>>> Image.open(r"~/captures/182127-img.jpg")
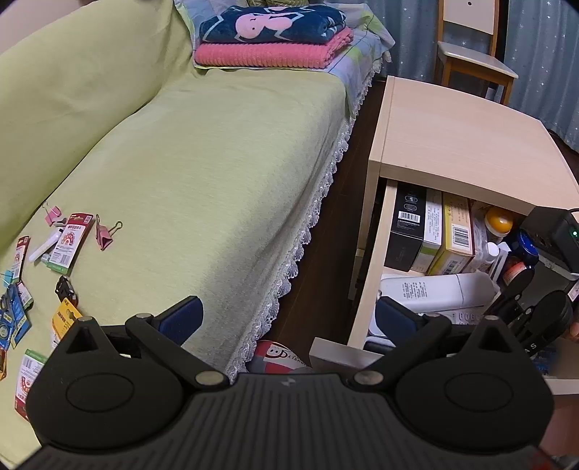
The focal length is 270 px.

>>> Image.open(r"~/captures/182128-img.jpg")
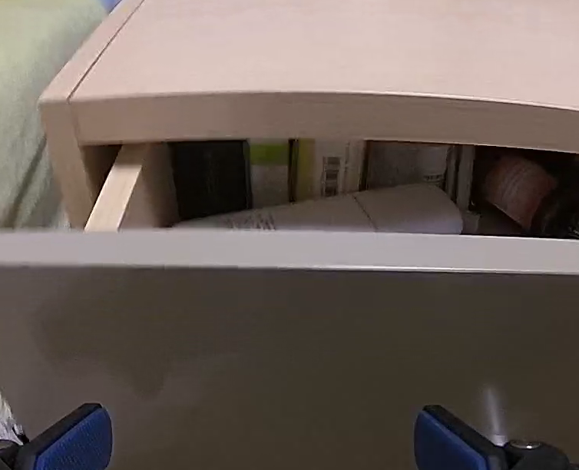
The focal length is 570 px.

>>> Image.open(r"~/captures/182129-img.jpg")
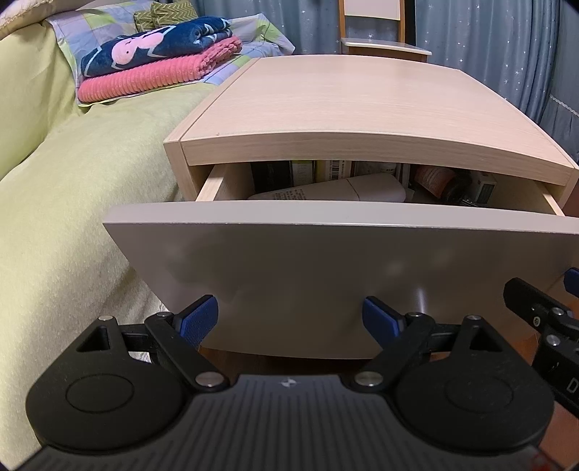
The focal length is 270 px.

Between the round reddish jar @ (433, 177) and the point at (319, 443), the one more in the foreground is the point at (319, 443).
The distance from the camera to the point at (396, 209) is one hundred eight millimetres.
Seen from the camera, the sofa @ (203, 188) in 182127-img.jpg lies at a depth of four hundred twelve millimetres.
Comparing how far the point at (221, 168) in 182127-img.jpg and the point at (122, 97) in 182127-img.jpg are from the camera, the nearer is the point at (221, 168) in 182127-img.jpg.
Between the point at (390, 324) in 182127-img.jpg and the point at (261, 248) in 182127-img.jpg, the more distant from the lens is the point at (261, 248) in 182127-img.jpg.
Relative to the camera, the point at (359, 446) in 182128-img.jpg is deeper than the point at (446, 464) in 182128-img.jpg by eighty-nine millimetres.
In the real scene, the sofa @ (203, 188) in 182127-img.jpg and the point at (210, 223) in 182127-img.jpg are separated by seventy-three millimetres, point to point.
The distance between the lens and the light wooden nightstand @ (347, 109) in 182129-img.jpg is two hundred millimetres.
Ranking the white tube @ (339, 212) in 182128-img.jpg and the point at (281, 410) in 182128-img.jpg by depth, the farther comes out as the white tube @ (339, 212) in 182128-img.jpg.
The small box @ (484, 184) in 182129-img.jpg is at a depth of two hundred fifty-one millimetres.
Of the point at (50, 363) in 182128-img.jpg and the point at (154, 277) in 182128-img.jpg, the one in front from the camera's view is the point at (154, 277) in 182128-img.jpg.
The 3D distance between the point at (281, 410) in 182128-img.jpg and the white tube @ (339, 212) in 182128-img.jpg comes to one hundred forty-five millimetres.
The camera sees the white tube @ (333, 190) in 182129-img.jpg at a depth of two hundred forty-eight millimetres.
